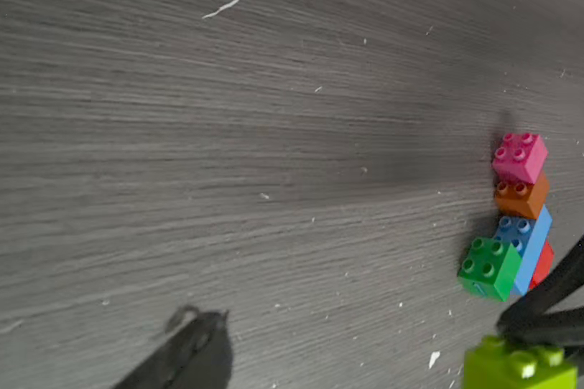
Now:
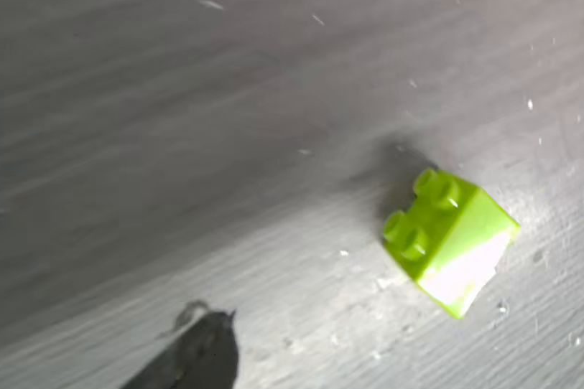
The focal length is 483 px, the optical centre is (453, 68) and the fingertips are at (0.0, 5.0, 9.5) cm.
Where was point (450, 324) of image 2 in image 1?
out of view
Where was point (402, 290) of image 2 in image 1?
out of view
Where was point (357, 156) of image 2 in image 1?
[302, 318]
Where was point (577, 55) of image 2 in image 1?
[432, 278]
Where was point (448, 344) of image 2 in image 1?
out of view
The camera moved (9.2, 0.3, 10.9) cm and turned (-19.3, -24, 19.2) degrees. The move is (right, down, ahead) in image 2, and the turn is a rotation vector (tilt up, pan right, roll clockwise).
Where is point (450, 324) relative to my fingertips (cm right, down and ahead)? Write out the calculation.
In image 1: out of view, so can't triangulate
Depth by eye: about 17.0 cm
Right of the camera: about -0.1 cm
Down from the camera: about 8.5 cm
Offset = (right, down, depth) - fingertips = (-0.1, 8.5, 17.0) - (0.0, 5.0, 9.5) = (-0.1, 3.5, 7.5) cm
Between the fingers? no
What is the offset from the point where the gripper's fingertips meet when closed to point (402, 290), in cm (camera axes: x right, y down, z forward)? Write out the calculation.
In image 1: out of view, so can't triangulate
Depth by eye: about 16.3 cm
Right of the camera: about -1.7 cm
Down from the camera: about 7.0 cm
Offset = (right, down, depth) - fingertips = (-1.7, 7.0, 16.3) - (0.0, 5.0, 9.5) = (-1.7, 2.0, 6.8) cm
Between the fingers? no
